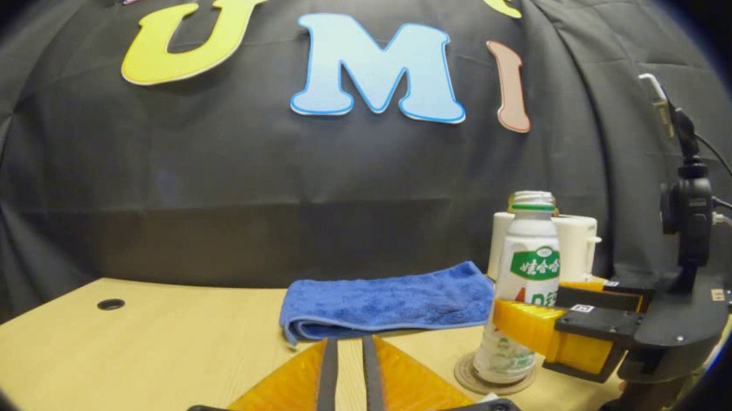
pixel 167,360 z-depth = 23 centimeters
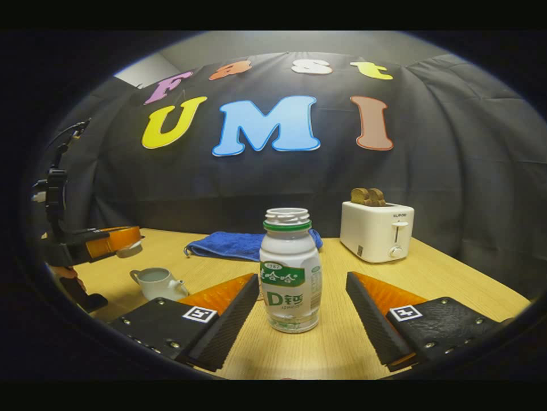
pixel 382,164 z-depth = 47 centimeters
